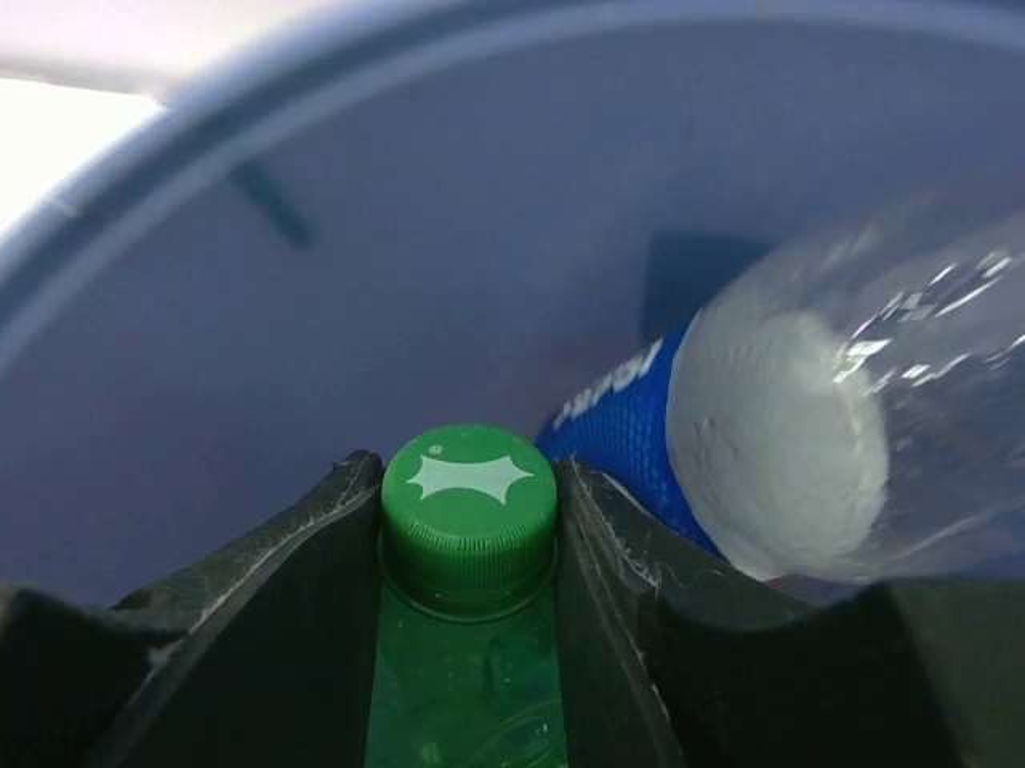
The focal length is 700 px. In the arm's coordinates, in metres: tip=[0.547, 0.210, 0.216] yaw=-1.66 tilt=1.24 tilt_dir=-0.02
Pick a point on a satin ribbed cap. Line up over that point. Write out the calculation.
Satin ribbed cap: pixel (468, 516)
Going straight down, the gripper lands at: (467, 468)
Gap right in the picture ≈ 0.008 m
Gap up in the picture ≈ -0.016 m
Picture right, in the arm's axes = (cos(yaw), sin(yaw)) = (cos(-1.66), sin(-1.66)) = (-0.089, -0.996)
Picture up, in the arm's axes = (-sin(yaw), cos(yaw)) = (0.996, -0.089)
Move = gap right × picture right + gap up × picture up = 0.008 × (-0.089, -0.996) + (-0.016) × (0.996, -0.089) = (-0.017, -0.007) m
Target = tip + move = (0.547, 0.210) + (-0.017, -0.007) = (0.530, 0.203) m
Length of the move = √((-0.017)² + (-0.007)²) = 0.018 m
Lined up already (within 0.02 m)? 0.018 < 0.02, so yes
